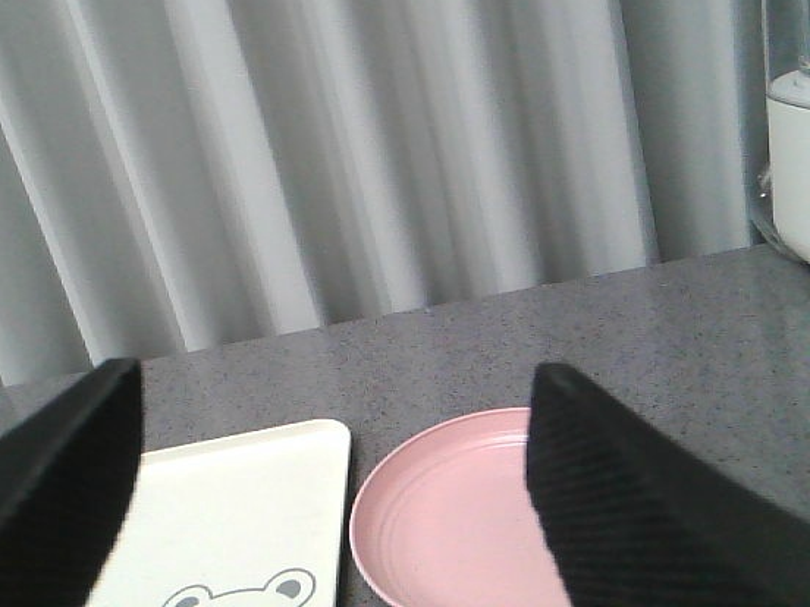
Aligning the fingers with the pink plate, as seen in the wrist camera, takes a vertical move of 27.3 centimeters down.
Relative to the gripper, the pink plate is on the right.
Measured along the approach axis, the fingertips are short of the pink plate by 26.1 centimeters.
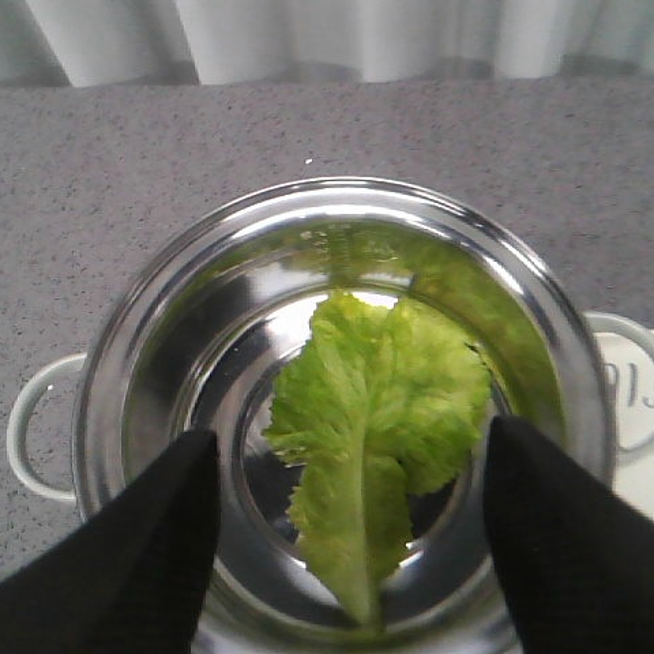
Relative to the gripper, the lettuce leaf is on the right.
Measured along the approach axis, the fingertips are short of the pot by 22.9 centimeters.
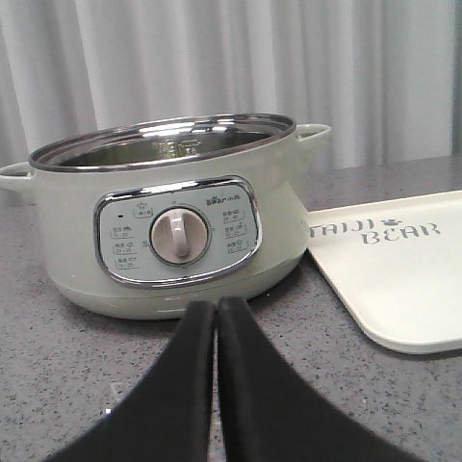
Relative to the gripper, the pot is on the left.
Measured along the approach axis, the fingertips are short of the pot by 19.7 centimeters.
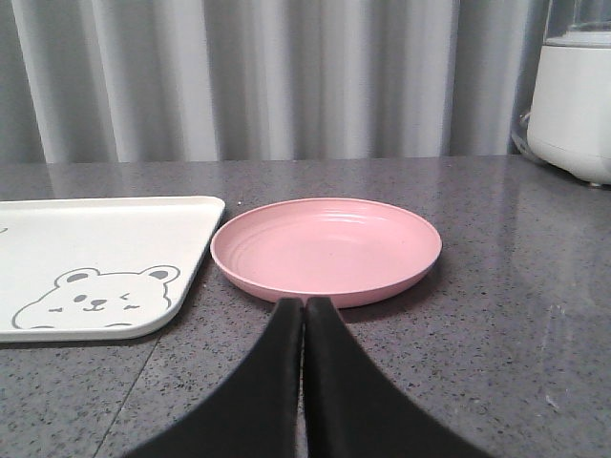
Relative to the gripper, the pink plate is on the right.
Measured along the approach axis, the fingertips are short of the pink plate by 28.1 centimeters.
